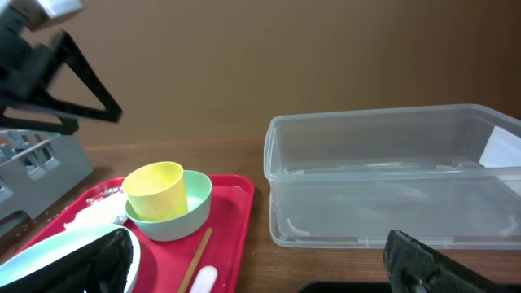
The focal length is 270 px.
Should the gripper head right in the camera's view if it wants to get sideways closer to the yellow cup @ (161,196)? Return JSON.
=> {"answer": "no"}
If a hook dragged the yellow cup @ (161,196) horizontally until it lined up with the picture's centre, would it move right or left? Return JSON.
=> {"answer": "right"}
